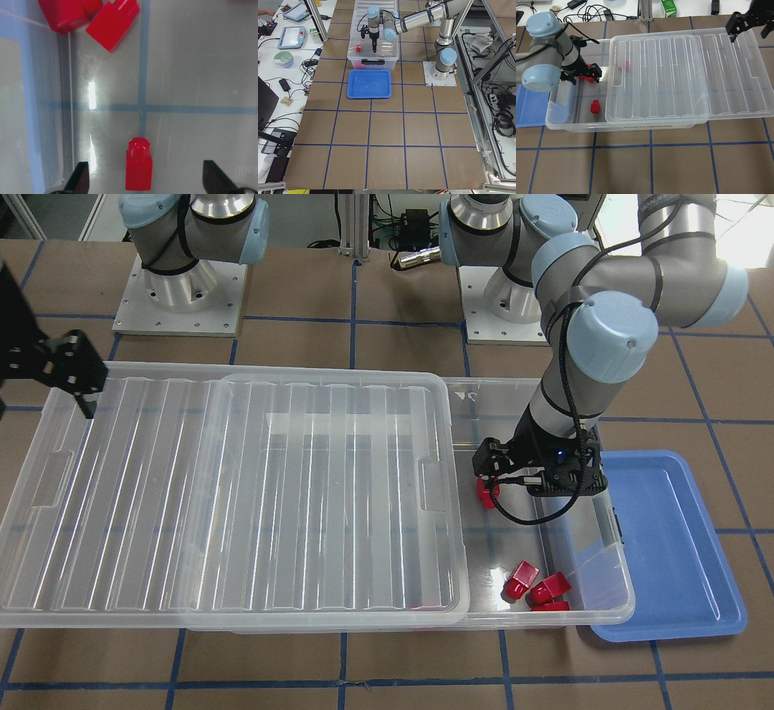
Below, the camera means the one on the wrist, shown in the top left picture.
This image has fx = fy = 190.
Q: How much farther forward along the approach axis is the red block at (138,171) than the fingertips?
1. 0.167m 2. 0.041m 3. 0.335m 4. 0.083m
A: 4
